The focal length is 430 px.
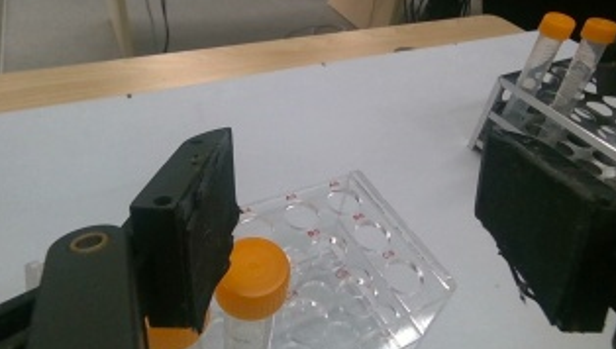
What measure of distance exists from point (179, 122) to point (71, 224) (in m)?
0.122

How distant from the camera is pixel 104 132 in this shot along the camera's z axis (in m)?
0.335

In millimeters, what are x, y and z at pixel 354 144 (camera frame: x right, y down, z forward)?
(39, -26, 363)

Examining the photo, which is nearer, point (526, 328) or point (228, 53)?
point (526, 328)

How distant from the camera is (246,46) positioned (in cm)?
50.9

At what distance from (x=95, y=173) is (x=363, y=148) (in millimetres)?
207

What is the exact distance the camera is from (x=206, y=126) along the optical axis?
0.355 metres

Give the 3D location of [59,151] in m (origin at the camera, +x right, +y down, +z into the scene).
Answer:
(-0.182, -0.017, 0.312)

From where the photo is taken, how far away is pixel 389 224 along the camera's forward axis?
204 millimetres

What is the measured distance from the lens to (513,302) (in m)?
0.266

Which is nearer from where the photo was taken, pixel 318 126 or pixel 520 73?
pixel 520 73

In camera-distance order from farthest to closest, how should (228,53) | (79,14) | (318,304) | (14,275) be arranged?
(79,14)
(228,53)
(14,275)
(318,304)

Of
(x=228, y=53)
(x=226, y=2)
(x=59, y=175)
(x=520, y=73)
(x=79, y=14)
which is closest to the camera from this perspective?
(x=59, y=175)

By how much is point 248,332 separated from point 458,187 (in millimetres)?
254

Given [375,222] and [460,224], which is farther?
[460,224]

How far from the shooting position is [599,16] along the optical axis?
1.127 metres

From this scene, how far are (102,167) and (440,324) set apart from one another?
24.8 centimetres

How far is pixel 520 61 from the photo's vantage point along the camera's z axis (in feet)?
1.725

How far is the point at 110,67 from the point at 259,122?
190 mm

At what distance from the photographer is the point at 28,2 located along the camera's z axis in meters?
2.011

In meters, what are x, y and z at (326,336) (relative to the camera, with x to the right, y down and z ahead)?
(0.007, 0.062, 0.165)

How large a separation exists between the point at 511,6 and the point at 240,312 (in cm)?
157.7

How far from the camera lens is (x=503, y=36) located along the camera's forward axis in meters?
0.581
